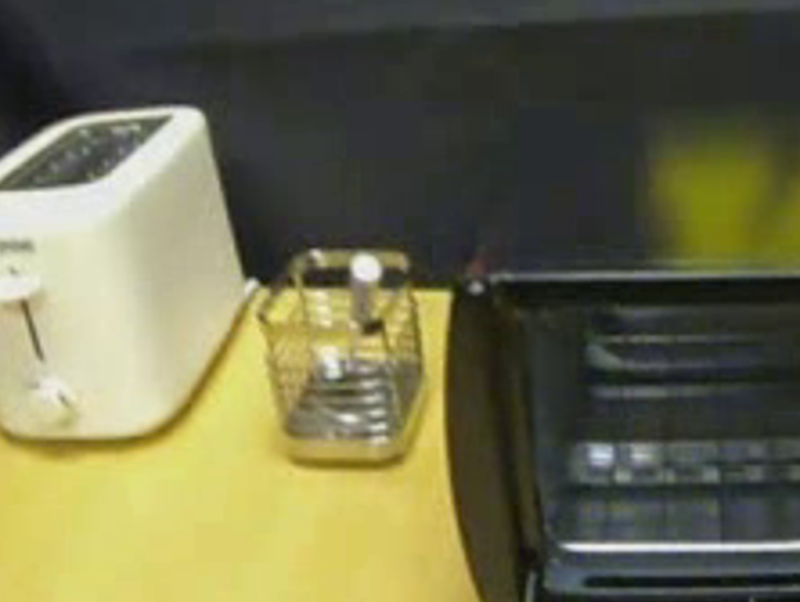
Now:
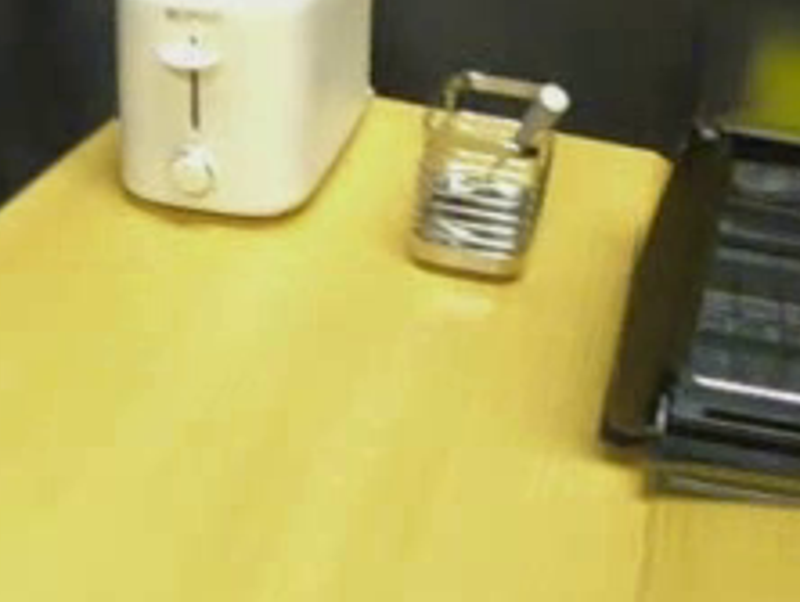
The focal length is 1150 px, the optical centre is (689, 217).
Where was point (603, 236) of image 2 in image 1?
hidden
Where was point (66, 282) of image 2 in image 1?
out of view
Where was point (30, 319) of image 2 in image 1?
out of view
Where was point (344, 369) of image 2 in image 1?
[223, 582]
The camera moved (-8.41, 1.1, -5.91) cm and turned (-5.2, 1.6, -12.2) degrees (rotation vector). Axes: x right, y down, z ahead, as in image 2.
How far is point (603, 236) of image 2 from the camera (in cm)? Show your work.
Match in image 1: hidden, so can't triangulate
Depth by eye ≈ 68.6 cm
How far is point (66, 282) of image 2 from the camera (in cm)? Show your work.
Match in image 1: out of view, so can't triangulate
Depth by eye ≈ 52.3 cm
